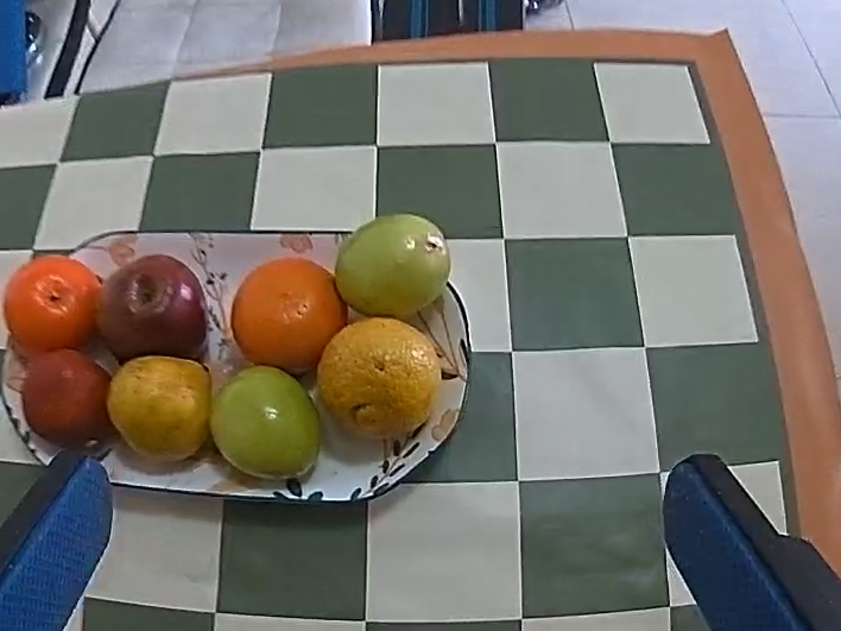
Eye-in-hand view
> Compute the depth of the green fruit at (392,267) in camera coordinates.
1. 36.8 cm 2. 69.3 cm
1.
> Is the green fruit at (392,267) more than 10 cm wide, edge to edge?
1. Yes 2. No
2.
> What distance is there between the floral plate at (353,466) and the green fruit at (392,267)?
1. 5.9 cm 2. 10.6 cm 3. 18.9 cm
2.
